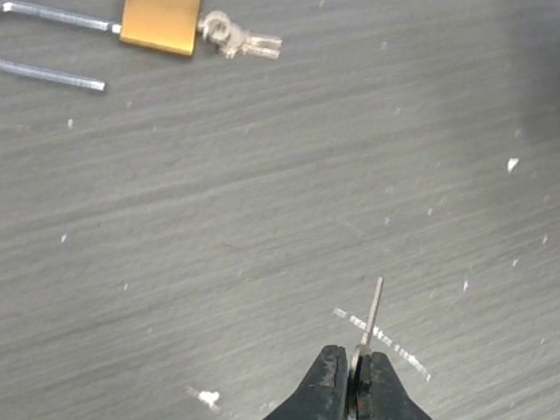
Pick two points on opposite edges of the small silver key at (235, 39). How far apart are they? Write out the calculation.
True span ≈ 5.4 cm
Opposite edges: (199, 23), (275, 58)
Span in the image = √((275 − 199)² + (58 − 23)²) = 84 px
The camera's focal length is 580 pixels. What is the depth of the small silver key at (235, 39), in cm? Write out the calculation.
Distance = focal length × true span ÷ span in the image = 580 × 5.4 ÷ 84 = 37.3 cm
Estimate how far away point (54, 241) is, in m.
0.34
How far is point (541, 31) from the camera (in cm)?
47.3
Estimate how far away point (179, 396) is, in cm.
34.1
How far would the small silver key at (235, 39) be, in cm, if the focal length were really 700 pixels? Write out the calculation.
Distance = focal length × true span ÷ span in the image = 700 × 5.4 ÷ 84 = 45.0 cm
